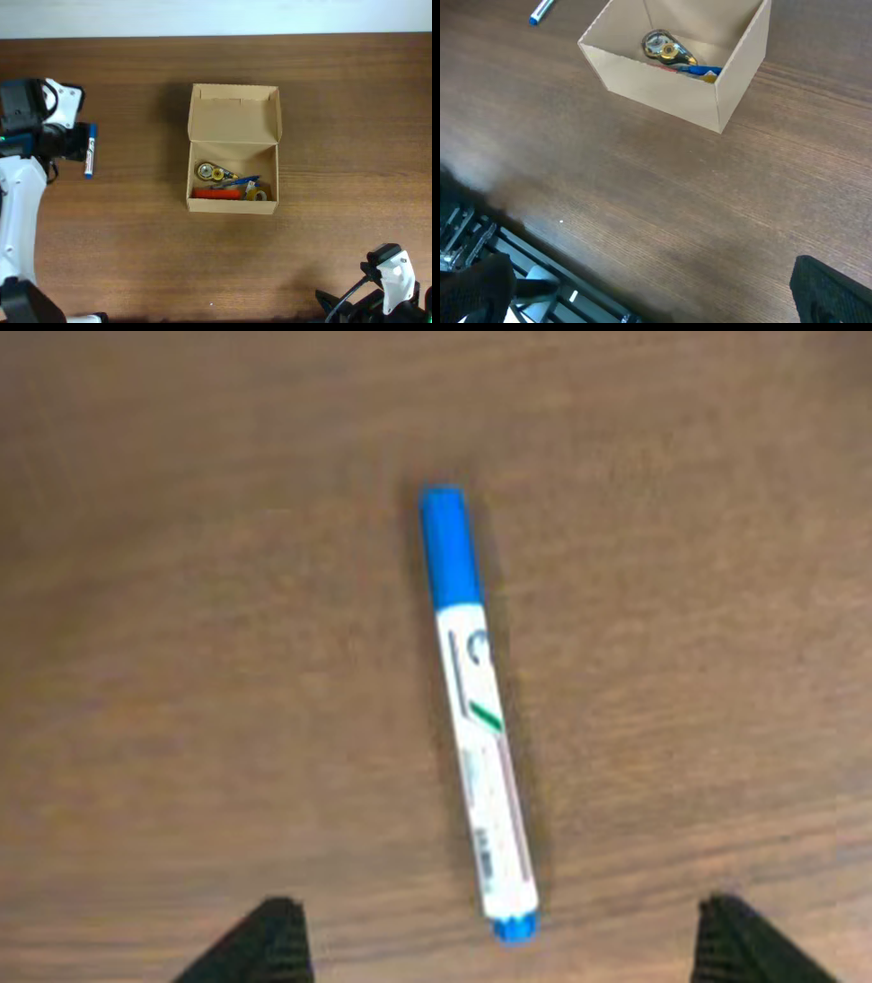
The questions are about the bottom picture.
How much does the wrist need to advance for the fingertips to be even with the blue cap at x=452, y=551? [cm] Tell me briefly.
Roughly 17.5 cm.
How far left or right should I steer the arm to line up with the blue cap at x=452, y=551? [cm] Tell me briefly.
Estimate: 1.8 cm left.
